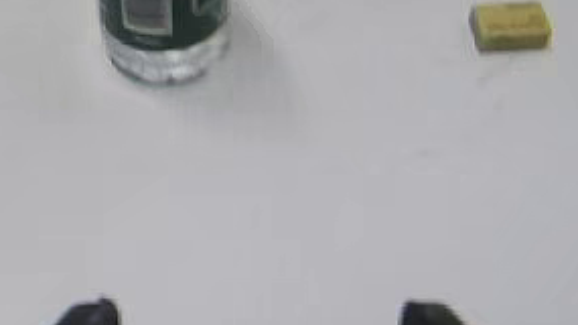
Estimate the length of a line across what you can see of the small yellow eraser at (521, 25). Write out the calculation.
Real span ~ 3.5 cm
Endpoints: (473, 28), (550, 24)
Apparent span = sqrt((550 - 473)**2 + (28 - 24)**2) = 77 px
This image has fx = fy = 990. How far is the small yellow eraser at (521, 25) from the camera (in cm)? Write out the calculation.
Depth = focal length * real span / apparent span = 990 * 3.5 / 77 = 45.0 cm
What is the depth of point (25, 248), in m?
0.396
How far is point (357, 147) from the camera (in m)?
0.428
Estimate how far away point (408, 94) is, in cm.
44.6
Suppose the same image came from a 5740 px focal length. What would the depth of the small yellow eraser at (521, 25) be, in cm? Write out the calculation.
Depth = focal length * real span / apparent span = 5740 * 3.5 / 77 = 260.9 cm
